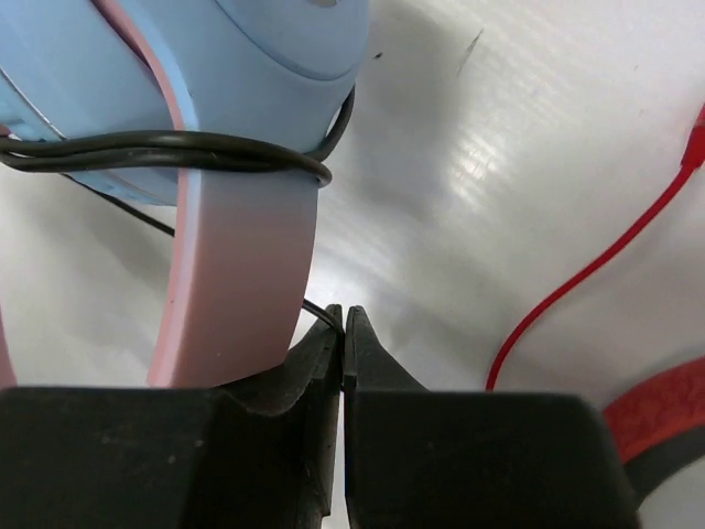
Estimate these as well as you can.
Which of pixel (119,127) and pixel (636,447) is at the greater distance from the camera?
Pixel (636,447)

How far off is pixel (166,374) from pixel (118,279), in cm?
Around 18 centimeters

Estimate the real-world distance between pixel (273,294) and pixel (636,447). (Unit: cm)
Around 11 centimeters

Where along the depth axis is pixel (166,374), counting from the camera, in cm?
Around 7 centimeters

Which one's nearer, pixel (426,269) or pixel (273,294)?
Pixel (273,294)

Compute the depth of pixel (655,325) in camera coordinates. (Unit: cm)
Around 15 centimeters

